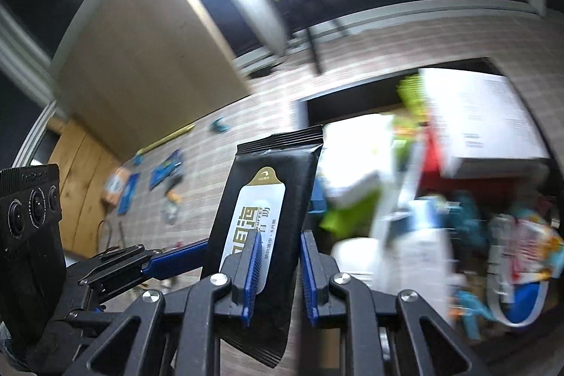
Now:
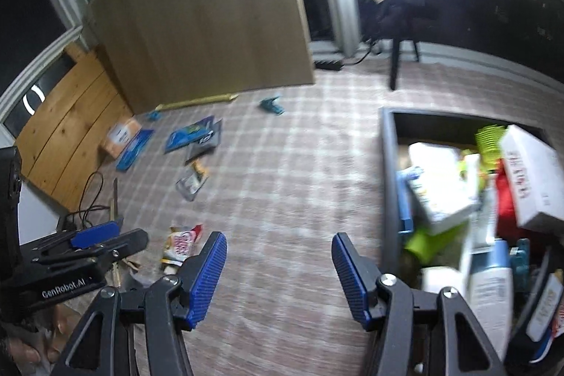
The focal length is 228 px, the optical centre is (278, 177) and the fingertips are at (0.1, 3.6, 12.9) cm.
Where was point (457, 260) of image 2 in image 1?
[369, 229]
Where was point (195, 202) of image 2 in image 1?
[175, 225]
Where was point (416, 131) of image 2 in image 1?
[338, 110]
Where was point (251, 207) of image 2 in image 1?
[212, 218]
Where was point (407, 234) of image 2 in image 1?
[320, 214]
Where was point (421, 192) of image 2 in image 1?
[318, 173]
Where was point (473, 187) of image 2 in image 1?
[388, 149]
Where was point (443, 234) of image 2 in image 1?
[359, 206]
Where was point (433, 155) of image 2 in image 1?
[351, 128]
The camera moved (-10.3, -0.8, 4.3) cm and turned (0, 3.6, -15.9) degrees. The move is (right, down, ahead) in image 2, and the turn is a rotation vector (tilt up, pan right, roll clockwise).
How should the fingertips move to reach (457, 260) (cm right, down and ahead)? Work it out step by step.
In image 1: (369, 229)
Lens distortion: too large to triangulate
Depth by eye: about 15.1 cm
Right of the camera: about 16.7 cm
Down from the camera: about 7.7 cm
Offset = (right, down, depth) - fingertips = (16.7, 7.7, 15.1) - (0.1, 3.6, 12.9) = (16.6, 4.1, 2.2) cm
Between the fingers? no
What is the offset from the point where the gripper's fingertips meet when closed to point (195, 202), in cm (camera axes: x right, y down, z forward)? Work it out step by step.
In image 1: (175, 225)
Lens distortion: too large to triangulate
Depth by eye: about 32.2 cm
Right of the camera: about -12.4 cm
Down from the camera: about 3.7 cm
Offset = (right, down, depth) - fingertips = (-12.4, 3.7, 32.2) - (0.1, 3.6, 12.9) = (-12.5, 0.1, 19.3) cm
Between the fingers? no
